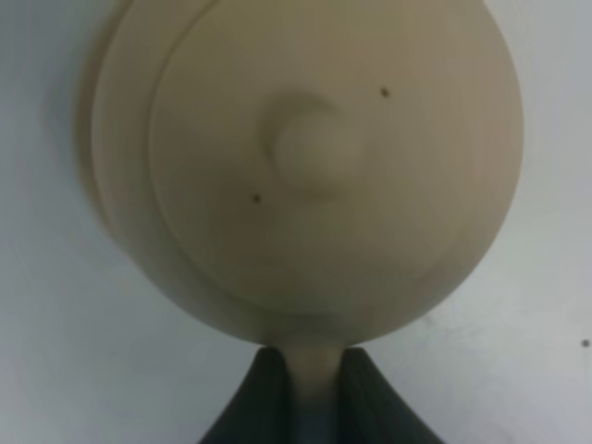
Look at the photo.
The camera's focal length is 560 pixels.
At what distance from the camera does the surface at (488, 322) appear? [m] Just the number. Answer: 0.215
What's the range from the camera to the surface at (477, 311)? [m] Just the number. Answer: 0.214
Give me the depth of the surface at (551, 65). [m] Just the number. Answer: 0.196
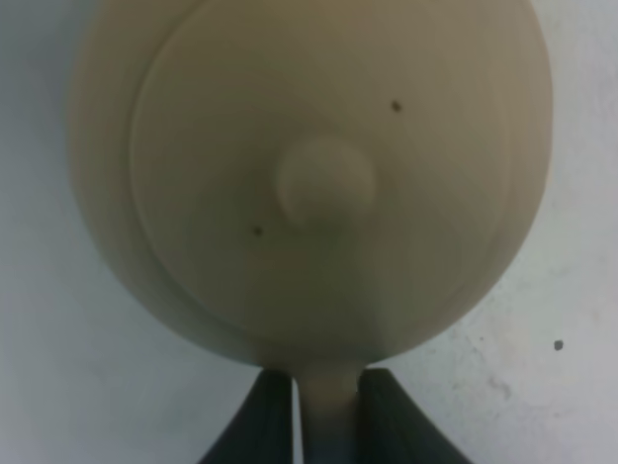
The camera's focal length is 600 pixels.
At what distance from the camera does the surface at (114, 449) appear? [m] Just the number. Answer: 0.192
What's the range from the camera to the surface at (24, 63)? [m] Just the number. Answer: 0.156
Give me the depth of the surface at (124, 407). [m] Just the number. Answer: 0.187
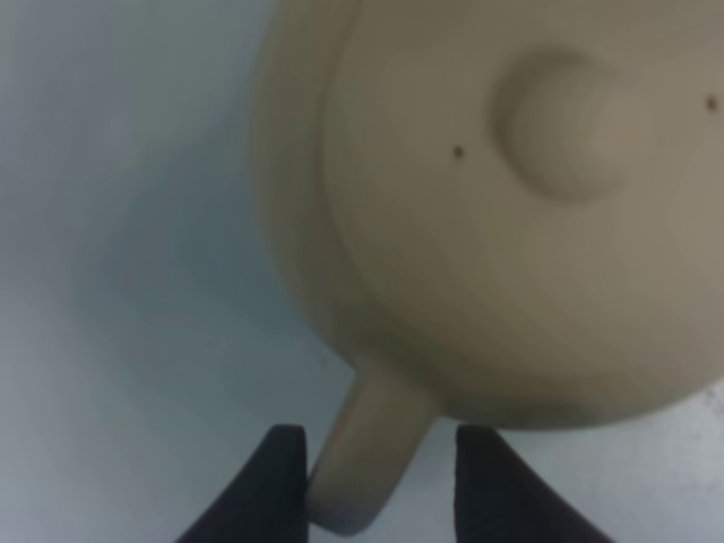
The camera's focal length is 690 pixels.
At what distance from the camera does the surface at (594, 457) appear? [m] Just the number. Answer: 0.157
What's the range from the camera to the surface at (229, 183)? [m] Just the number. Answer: 0.162
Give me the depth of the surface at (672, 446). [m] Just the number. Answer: 0.155
